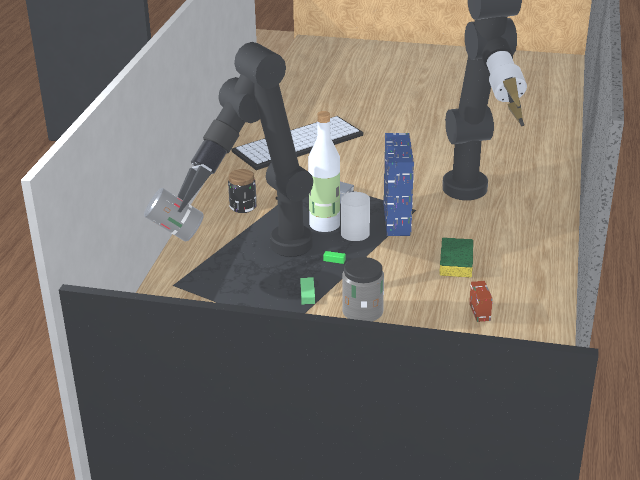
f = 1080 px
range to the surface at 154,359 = 2.10 m
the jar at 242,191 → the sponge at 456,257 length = 0.57 m
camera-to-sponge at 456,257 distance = 2.49 m
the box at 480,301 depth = 2.30 m
